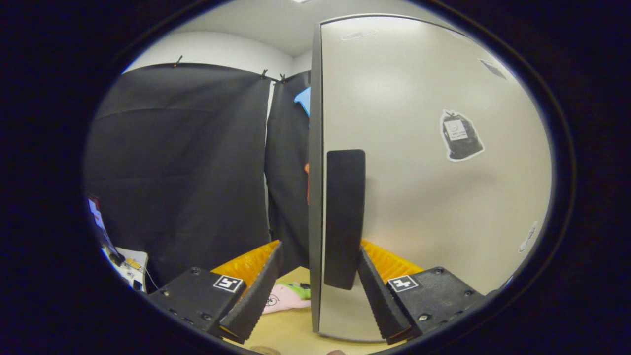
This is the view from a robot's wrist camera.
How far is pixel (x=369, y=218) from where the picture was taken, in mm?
142mm
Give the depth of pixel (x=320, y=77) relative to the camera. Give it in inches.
6.6in
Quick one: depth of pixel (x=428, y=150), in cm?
11.1cm
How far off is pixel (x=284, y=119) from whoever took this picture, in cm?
92.5cm
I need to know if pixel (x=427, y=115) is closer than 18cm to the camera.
yes
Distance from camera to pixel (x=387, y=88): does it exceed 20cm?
no
